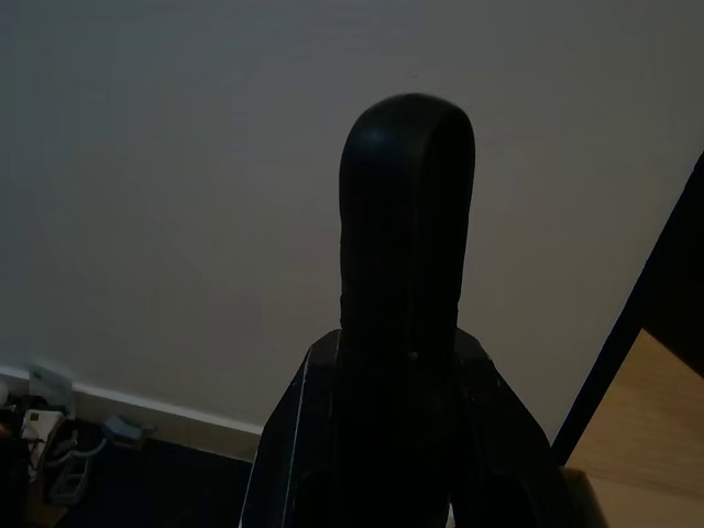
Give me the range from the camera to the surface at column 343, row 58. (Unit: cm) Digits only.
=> 45.4
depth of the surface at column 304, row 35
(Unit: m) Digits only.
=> 0.450
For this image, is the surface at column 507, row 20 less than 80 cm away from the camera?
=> yes
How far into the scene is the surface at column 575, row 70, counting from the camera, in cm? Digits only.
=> 42.3
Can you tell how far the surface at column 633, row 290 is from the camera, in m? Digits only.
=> 0.524
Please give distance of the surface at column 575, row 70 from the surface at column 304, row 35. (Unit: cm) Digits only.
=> 26.6
